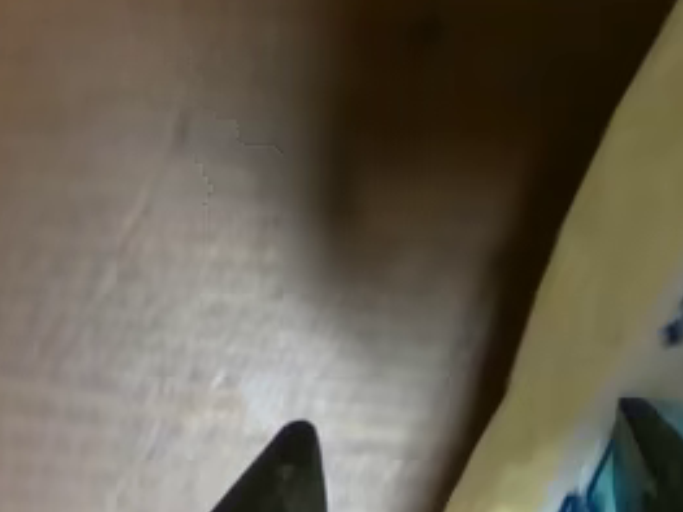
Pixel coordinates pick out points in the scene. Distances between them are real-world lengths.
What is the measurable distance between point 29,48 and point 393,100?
5.3 cm

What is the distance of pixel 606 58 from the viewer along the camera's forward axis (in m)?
0.117

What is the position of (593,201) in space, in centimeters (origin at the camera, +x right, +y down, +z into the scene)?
(3.4, -0.7, 10.9)

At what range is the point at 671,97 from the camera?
0.099 m

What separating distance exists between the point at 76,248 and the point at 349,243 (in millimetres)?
41

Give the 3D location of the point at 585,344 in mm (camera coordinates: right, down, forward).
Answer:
(31, 11, 104)

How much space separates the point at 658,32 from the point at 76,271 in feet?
0.308

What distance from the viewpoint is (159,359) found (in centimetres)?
13.6

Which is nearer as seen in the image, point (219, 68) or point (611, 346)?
point (611, 346)

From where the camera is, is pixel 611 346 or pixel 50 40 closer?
pixel 611 346

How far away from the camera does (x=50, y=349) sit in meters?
0.138

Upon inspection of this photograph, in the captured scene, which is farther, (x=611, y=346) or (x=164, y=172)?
(x=164, y=172)

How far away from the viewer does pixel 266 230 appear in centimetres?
12.9

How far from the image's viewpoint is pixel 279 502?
3.09 inches

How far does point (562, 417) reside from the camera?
4.11 inches

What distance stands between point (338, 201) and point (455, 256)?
19 mm

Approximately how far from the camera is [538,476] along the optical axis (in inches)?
4.15

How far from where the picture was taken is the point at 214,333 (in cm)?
13.4

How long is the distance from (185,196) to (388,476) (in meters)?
0.055

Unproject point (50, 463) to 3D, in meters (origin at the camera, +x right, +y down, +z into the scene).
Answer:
(-0.045, 0.032, 0.143)
